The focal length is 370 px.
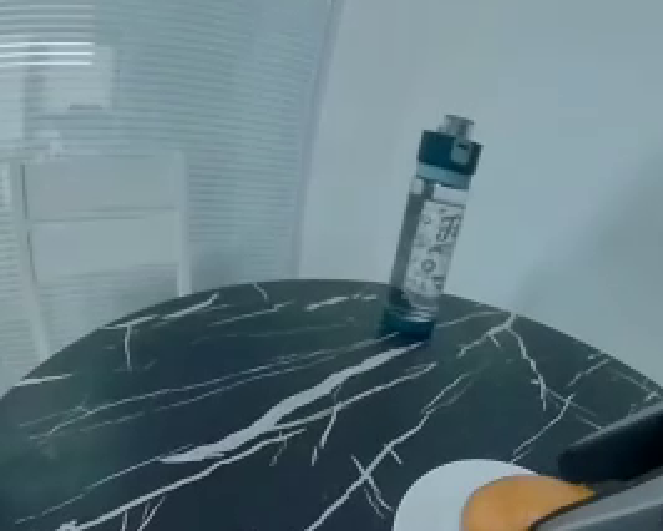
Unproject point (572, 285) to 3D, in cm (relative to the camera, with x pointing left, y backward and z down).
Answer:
(-44.5, -61.2, 2.3)

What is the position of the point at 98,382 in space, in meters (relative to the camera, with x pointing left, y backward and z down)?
(0.211, -0.316, 0.093)

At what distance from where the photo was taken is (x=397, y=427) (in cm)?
29.4

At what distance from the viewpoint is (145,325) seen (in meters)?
0.42

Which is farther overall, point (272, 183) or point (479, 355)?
point (272, 183)

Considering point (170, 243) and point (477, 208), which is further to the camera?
point (170, 243)

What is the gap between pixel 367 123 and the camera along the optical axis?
3.384 feet

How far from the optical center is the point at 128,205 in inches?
32.34

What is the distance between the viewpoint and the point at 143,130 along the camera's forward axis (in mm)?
970

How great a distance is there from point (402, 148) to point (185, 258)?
580 mm

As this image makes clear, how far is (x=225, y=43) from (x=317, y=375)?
0.95m

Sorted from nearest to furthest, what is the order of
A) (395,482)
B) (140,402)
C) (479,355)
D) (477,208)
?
(395,482) < (140,402) < (479,355) < (477,208)

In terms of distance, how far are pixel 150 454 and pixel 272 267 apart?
99.1 cm

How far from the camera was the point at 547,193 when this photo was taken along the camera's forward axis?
654mm

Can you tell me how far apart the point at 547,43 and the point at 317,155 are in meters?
0.72

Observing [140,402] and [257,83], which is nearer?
[140,402]

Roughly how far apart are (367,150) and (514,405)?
2.764ft

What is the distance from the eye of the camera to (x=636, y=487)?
0.306 ft

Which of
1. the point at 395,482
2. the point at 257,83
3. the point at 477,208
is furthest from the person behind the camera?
the point at 257,83

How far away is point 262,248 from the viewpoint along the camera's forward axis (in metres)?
1.20

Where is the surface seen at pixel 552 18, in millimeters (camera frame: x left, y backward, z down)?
(-397, -628, -520)

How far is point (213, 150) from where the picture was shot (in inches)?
41.44
